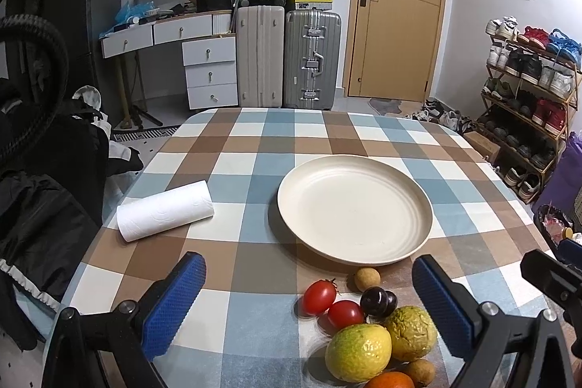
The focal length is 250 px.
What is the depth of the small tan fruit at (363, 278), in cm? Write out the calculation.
Real span ~ 2.6 cm
Edges: (353, 283), (379, 273)
Span in pixels = sqrt((379 - 353)**2 + (283 - 273)**2) = 28 px
Distance from the camera = focal length * real span / span in pixels = 250 * 2.6 / 28 = 23.2 cm
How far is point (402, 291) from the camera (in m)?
0.229
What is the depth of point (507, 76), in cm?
116.7
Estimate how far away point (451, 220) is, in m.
0.317
